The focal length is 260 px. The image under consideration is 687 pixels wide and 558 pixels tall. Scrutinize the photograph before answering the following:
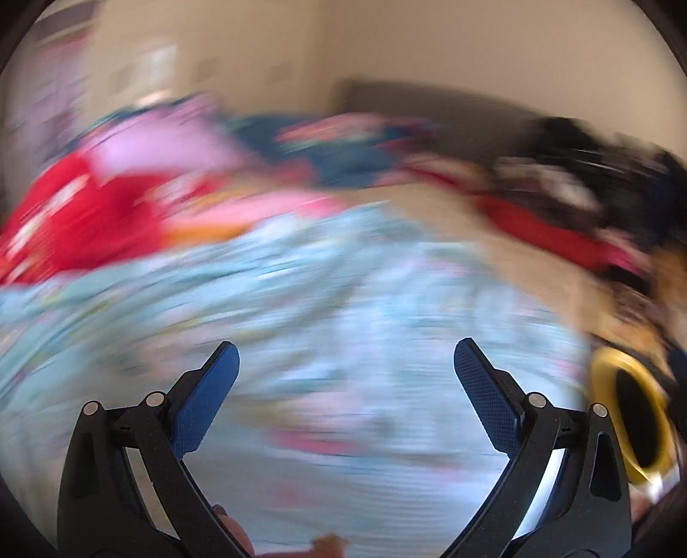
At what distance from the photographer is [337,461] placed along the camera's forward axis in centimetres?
16.7

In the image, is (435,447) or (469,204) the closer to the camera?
(435,447)

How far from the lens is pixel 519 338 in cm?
31.2

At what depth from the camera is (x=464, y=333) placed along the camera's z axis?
319 mm

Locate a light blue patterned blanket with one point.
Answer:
[301,322]

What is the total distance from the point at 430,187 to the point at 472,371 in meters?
1.130

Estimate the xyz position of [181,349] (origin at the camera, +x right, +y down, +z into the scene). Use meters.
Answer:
(-0.167, 0.079, 0.229)

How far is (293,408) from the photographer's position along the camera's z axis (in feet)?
0.676

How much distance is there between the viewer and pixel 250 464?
0.155m

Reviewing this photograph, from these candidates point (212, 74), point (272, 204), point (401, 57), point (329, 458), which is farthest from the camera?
point (212, 74)

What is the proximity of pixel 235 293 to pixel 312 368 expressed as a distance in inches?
5.71

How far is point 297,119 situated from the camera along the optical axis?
2.932 feet

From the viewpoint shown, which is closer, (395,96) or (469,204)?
(469,204)

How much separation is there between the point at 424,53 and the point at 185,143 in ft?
6.022

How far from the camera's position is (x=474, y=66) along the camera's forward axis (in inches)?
48.50

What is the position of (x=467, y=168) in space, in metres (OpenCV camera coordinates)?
(0.706, -0.597, 1.297)

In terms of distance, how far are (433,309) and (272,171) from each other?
0.676m

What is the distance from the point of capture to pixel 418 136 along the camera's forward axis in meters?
1.432
